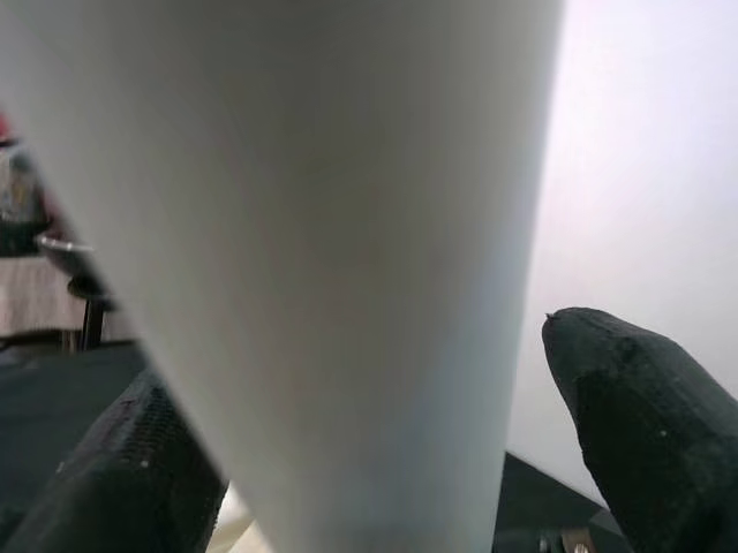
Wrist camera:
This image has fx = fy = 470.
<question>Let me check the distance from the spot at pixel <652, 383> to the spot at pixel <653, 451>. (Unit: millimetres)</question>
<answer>It comes to 9 mm.</answer>
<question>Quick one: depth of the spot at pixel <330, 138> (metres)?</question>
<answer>Estimated at 0.052 m.</answer>
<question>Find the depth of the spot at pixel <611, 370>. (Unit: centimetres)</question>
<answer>The camera is 7.3 cm from the spot at pixel <611, 370>.</answer>
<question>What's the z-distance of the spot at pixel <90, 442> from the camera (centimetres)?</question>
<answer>The camera is 6.1 cm from the spot at pixel <90, 442>.</answer>
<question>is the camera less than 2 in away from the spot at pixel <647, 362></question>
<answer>nope</answer>
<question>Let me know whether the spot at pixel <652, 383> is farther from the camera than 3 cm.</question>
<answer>yep</answer>
